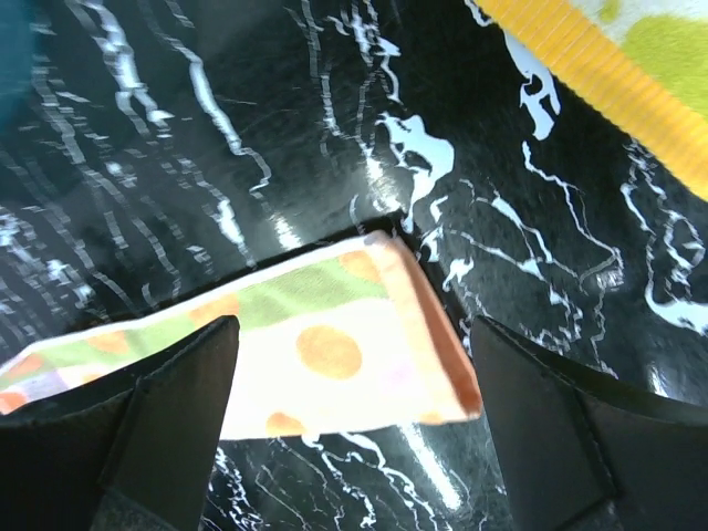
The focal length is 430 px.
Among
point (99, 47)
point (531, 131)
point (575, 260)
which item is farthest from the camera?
point (99, 47)

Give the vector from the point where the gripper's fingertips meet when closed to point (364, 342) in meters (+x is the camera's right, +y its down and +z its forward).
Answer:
(0.005, 0.025, 0.115)

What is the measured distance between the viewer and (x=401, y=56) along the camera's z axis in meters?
0.18

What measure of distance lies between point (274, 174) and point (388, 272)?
0.08 m

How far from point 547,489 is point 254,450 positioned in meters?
0.34

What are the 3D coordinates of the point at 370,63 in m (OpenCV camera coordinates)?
(0.005, -0.089, 0.186)

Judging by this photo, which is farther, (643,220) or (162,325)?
(162,325)

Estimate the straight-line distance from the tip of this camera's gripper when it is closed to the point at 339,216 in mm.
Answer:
94

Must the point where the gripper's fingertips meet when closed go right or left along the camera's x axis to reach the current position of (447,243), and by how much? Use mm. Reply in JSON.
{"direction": "right", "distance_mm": 46}

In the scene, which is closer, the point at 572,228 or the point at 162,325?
the point at 572,228

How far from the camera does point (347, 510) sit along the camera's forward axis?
0.38 meters

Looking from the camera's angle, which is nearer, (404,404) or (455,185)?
(455,185)

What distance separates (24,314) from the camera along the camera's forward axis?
15.90 inches

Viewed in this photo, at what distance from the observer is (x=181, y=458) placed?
0.337 ft

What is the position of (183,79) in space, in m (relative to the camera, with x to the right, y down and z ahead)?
(-0.090, -0.099, 0.222)

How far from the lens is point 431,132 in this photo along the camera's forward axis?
0.19 m

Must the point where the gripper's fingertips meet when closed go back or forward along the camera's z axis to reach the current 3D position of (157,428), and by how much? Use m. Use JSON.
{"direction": "back", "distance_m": 0.059}

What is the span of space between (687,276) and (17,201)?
425 mm

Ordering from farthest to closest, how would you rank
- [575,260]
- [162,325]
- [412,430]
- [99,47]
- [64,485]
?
[162,325]
[412,430]
[99,47]
[575,260]
[64,485]

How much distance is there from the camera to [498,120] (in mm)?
179

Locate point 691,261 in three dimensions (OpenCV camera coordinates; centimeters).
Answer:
(14.0, -0.4, 18.0)

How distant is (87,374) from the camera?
0.41 metres

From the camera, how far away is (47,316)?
1.286ft

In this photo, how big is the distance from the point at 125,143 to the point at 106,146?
1.7 centimetres

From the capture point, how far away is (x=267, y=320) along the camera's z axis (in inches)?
11.24

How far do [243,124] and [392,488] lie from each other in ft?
0.93

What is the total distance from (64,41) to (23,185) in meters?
0.13
